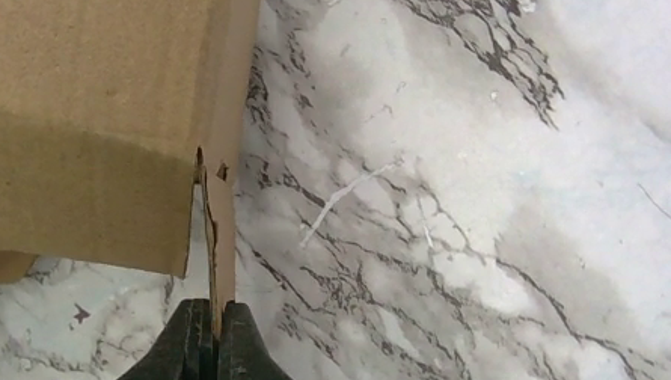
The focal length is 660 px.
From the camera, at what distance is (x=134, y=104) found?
112mm

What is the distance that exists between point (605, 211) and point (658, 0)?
0.07m

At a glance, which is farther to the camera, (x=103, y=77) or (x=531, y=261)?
(x=531, y=261)

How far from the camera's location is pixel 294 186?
0.717ft

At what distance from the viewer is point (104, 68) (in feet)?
0.37

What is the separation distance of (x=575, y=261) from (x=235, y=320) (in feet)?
0.45

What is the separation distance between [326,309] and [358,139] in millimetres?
57

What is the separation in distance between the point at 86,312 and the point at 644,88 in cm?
19.6

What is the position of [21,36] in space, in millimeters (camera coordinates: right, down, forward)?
(-55, -27, 109)

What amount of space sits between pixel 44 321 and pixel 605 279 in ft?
0.62

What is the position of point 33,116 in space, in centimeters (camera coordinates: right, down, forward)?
(-5.3, -1.3, 10.9)

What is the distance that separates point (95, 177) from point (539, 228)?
5.86 inches

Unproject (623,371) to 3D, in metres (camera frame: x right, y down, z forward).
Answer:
(0.091, 0.059, 0.220)

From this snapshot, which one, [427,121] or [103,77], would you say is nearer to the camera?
[103,77]

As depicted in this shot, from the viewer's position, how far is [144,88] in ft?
0.37

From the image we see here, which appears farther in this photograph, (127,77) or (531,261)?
(531,261)

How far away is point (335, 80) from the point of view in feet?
0.72

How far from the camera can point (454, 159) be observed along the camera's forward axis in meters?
0.22

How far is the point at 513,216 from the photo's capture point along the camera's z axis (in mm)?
219

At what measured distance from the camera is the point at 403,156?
0.22m

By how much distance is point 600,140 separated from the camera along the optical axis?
0.22m
